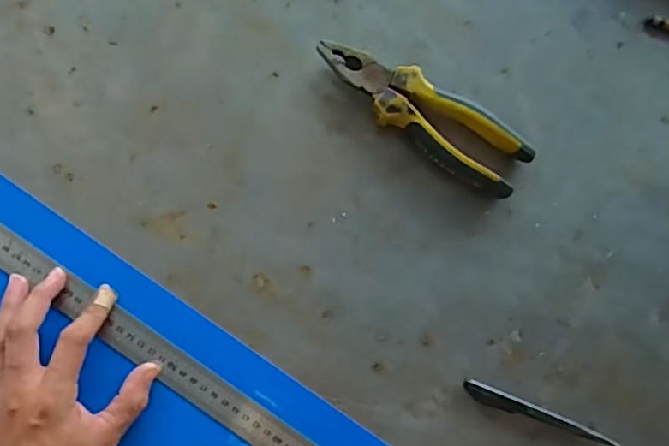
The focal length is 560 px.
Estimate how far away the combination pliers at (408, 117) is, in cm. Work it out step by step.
Edge pixels: (329, 41), (518, 160)
Physical size across the view: about 18.1 cm
Size in pixels = sqrt((518 - 329)^2 + (160 - 41)^2) = 223 px
Depth = focal length * physical size / size in pixels = 560 * 18.1 / 223 = 45.5 cm
